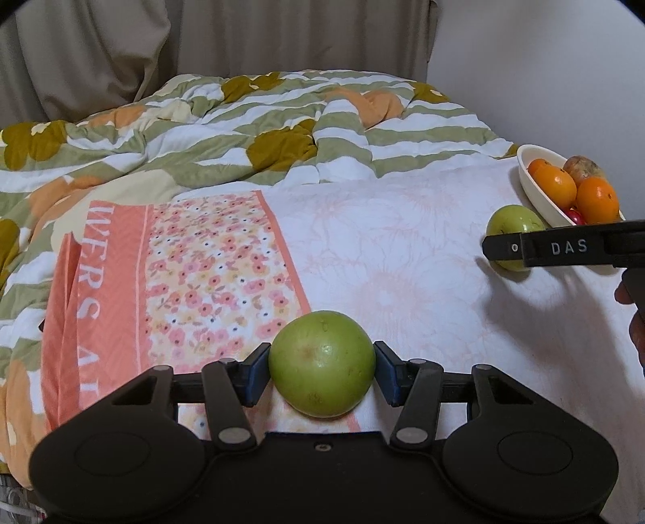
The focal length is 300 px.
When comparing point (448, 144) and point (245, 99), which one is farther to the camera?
point (245, 99)

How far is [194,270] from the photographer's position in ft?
0.665

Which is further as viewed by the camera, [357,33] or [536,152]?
[357,33]

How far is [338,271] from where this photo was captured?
20.9cm

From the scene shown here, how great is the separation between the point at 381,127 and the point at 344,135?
0.672ft

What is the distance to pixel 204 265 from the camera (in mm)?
206

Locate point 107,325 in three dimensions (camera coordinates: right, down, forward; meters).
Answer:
(-0.152, 0.031, 0.171)

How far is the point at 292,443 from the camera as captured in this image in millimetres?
61

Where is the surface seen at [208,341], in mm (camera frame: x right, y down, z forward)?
(-70, 37, 173)

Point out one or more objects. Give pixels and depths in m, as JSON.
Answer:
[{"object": "floral cloth", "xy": [194, 282], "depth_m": 0.197}, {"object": "green apple", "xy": [321, 363], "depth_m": 0.120}]

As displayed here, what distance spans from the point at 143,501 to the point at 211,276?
6.94 inches

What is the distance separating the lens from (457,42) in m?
0.852

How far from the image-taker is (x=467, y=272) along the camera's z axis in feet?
0.706

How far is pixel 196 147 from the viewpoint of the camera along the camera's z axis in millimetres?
595

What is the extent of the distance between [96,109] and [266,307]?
3.966ft

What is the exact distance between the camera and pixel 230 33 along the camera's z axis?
860mm

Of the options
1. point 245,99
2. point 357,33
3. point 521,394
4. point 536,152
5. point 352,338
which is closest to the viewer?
point 521,394

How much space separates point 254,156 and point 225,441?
1.988 feet
